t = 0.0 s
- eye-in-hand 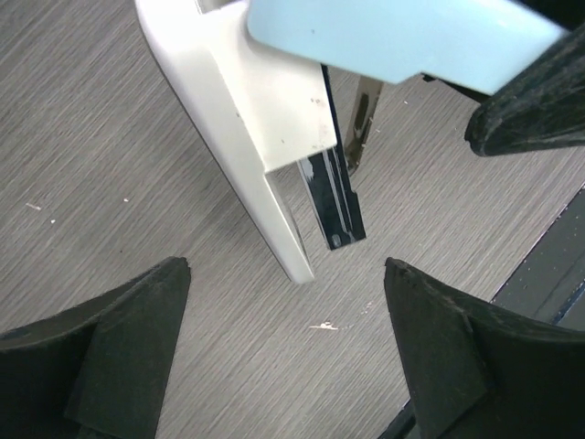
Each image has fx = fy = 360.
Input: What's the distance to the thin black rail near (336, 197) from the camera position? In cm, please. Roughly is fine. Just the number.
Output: 10
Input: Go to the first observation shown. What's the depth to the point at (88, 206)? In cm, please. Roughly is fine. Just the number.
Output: 27
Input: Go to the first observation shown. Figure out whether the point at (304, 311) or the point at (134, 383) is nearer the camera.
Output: point at (134, 383)
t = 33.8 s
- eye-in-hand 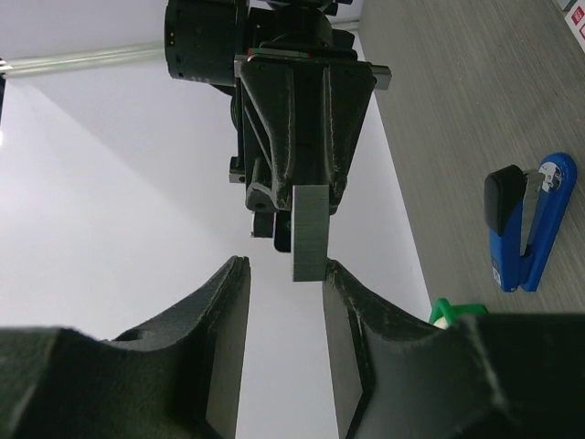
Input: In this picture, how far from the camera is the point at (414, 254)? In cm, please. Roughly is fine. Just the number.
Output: 73
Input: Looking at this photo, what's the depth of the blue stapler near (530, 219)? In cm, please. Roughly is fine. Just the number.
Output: 34
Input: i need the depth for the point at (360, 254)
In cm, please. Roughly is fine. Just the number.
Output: 74
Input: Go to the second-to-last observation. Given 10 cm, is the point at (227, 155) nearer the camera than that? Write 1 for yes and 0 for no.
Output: 1
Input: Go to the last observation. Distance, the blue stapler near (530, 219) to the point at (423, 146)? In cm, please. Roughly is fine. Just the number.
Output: 30
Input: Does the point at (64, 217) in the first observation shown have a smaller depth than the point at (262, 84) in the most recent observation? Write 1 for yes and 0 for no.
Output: 0
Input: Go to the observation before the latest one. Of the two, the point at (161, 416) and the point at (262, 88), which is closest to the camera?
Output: point at (262, 88)
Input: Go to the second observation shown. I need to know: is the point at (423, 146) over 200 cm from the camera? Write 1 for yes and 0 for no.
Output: 0
